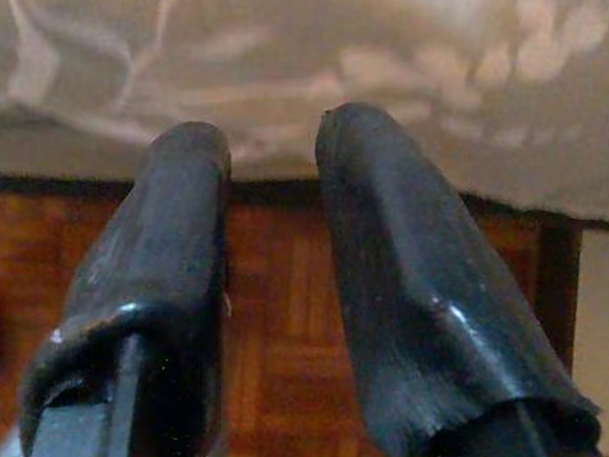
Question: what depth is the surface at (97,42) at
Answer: ~16.0 centimetres.

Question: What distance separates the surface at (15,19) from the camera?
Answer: ~14.9 centimetres.

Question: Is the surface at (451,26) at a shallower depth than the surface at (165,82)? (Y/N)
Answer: Y.

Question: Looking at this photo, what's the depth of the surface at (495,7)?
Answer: ~14.7 centimetres.

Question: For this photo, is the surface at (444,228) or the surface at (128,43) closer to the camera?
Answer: The surface at (444,228).

